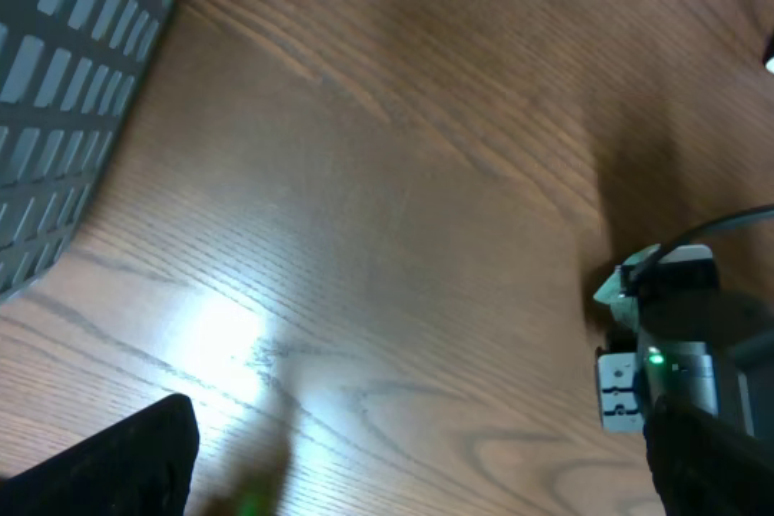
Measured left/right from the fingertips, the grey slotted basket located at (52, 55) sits 5.9in left.
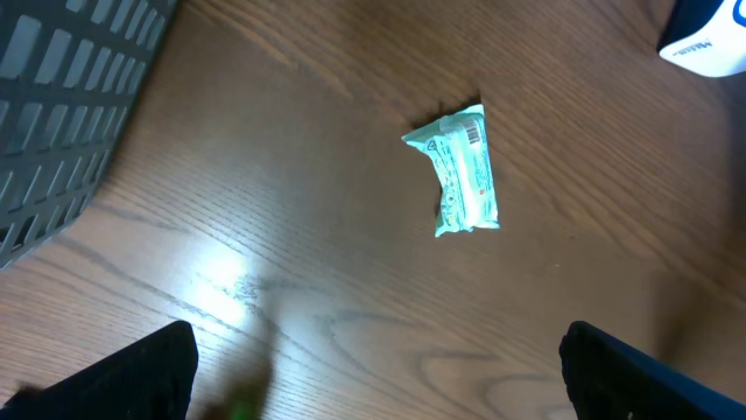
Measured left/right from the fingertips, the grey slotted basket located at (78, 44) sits 5.9in left.
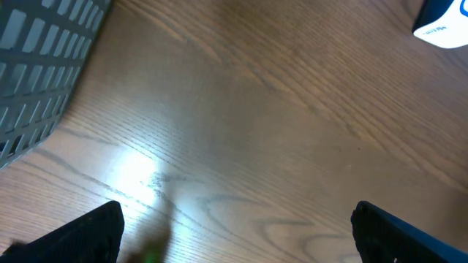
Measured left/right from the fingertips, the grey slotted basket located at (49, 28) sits 5.9in left.
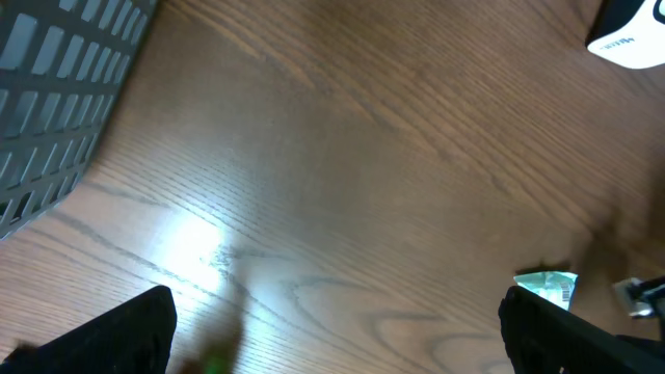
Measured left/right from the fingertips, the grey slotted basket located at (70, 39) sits 5.9in left.
